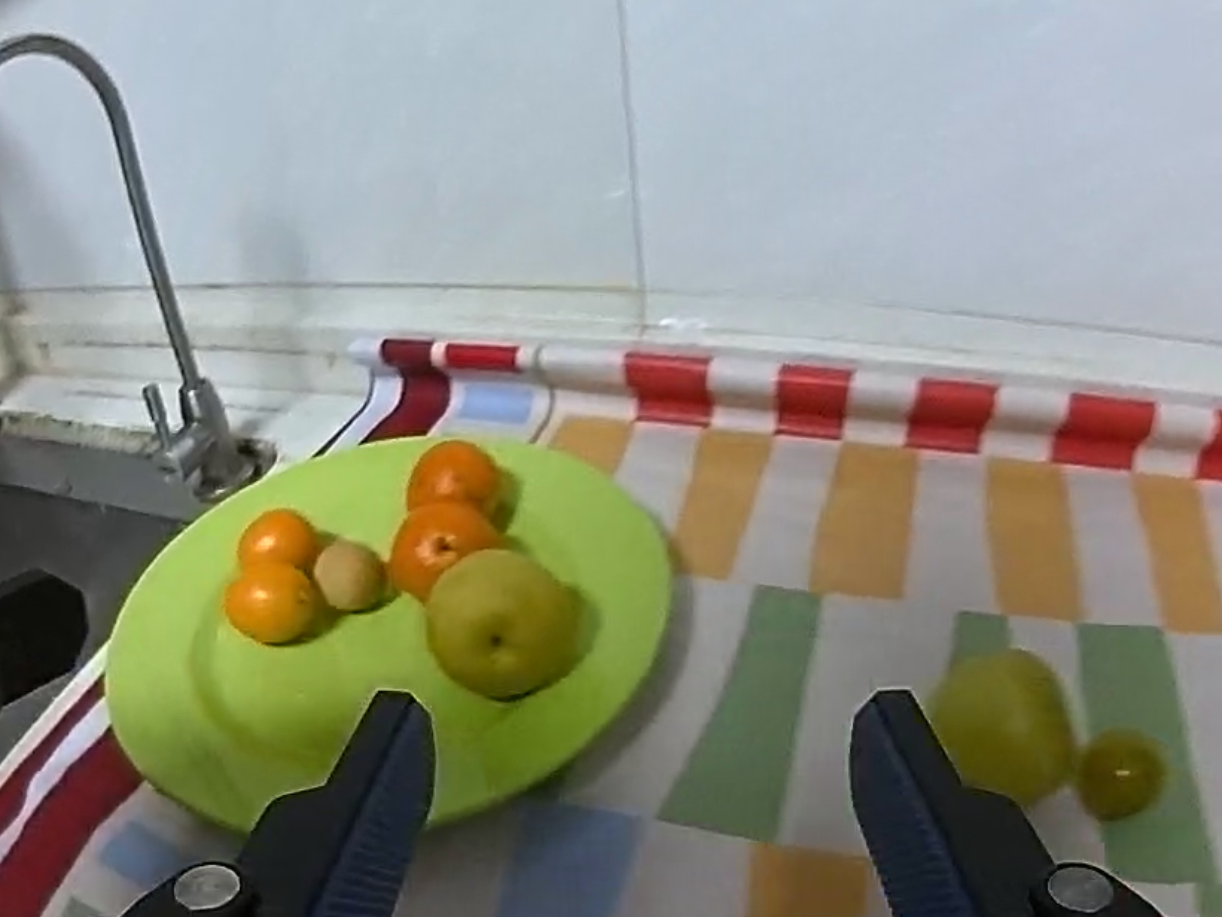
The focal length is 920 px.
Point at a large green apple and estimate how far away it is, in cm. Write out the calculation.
Pixel: (499, 617)
Edge pixels: (426, 624), (578, 624)
Apparent size = 578 - 426 = 152 px
Physical size ~ 5.0 cm
Distance from the camera = focal length * physical size / apparent size = 920 * 5.0 / 152 = 30.3 cm
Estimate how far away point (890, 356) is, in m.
0.420
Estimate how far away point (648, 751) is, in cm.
29.0
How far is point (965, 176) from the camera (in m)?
0.374
